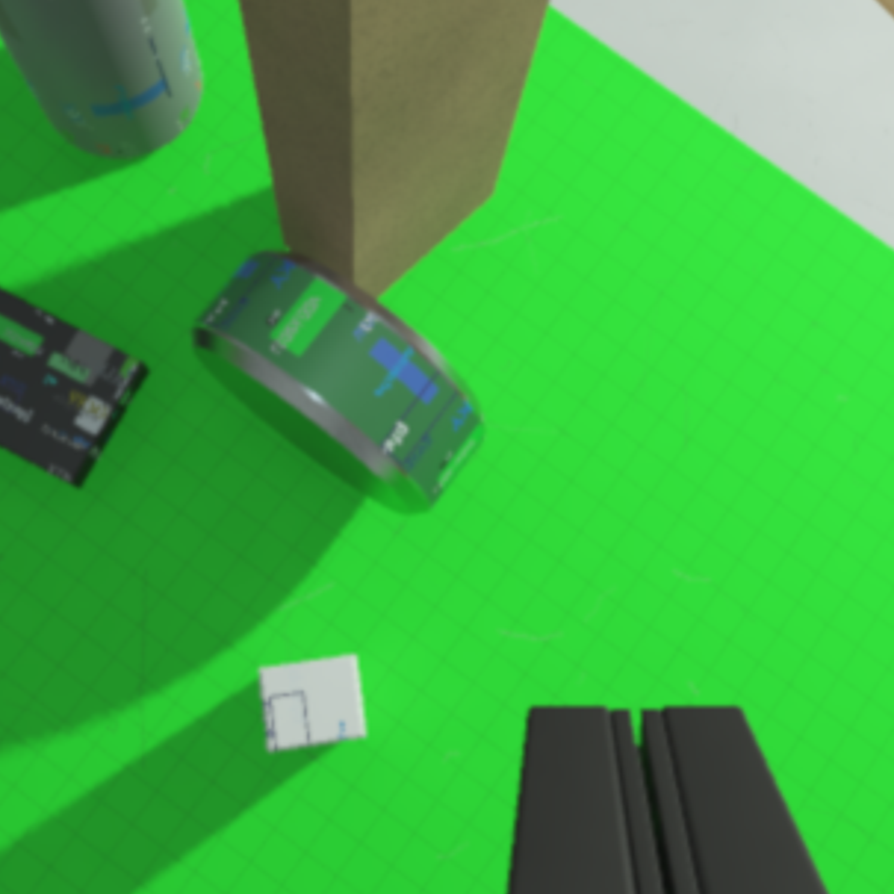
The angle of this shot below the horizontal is 79 degrees.
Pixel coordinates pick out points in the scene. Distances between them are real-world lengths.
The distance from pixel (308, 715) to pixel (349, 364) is 9.3 centimeters.
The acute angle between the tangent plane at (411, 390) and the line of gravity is 60 degrees.
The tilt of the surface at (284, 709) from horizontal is 0 degrees.
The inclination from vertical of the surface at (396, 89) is 0 degrees.
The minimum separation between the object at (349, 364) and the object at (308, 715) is 4.2 centimeters.
